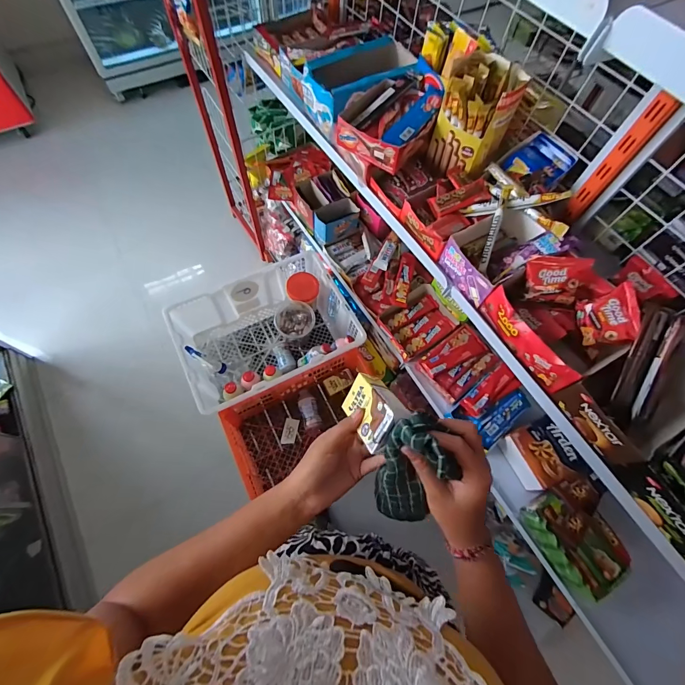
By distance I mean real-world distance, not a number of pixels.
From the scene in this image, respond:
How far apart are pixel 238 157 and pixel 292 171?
196mm

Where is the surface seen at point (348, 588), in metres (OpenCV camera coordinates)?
(0.004, 0.190, 0.266)

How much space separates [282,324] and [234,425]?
0.312 metres

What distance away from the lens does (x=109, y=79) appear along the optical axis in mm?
1890

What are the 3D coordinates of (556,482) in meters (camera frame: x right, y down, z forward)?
(0.498, 0.325, 0.802)

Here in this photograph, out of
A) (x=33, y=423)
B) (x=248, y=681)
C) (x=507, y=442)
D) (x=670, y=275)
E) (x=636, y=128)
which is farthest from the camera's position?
(x=33, y=423)

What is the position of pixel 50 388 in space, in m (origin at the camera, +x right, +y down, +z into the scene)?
(-1.300, 0.206, 1.536)

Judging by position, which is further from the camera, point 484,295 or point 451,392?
point 451,392

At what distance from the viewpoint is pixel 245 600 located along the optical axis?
24.2 centimetres

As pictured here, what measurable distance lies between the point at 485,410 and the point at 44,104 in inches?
107.21

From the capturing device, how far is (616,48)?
293 mm

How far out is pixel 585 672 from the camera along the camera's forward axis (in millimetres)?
986

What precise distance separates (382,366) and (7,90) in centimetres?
229.2

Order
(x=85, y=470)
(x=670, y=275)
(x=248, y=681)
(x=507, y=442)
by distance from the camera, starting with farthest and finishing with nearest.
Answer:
1. (x=85, y=470)
2. (x=507, y=442)
3. (x=670, y=275)
4. (x=248, y=681)

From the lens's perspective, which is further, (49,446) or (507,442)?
(49,446)

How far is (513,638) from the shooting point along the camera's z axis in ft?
1.099

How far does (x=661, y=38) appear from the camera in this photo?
0.273 meters

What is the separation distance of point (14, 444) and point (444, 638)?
1527mm

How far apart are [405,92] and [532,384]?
2.042 ft

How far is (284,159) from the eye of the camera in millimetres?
1225

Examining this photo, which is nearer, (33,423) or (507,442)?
(507,442)

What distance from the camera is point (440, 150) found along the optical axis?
0.703 meters

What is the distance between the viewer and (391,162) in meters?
0.654
